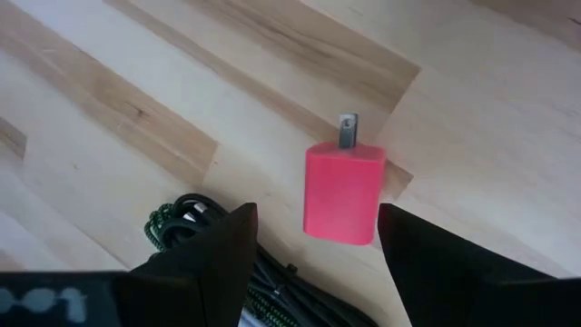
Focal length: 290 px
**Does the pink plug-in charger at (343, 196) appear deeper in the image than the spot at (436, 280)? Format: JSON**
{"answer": true}

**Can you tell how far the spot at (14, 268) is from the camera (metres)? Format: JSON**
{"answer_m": 0.285}

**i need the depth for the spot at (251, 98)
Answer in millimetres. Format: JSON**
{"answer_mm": 167}

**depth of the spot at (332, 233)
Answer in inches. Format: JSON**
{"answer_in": 5.2}

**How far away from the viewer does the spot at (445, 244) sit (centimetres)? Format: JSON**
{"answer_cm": 7.3}

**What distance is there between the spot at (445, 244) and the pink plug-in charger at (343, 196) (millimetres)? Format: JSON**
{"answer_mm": 57}

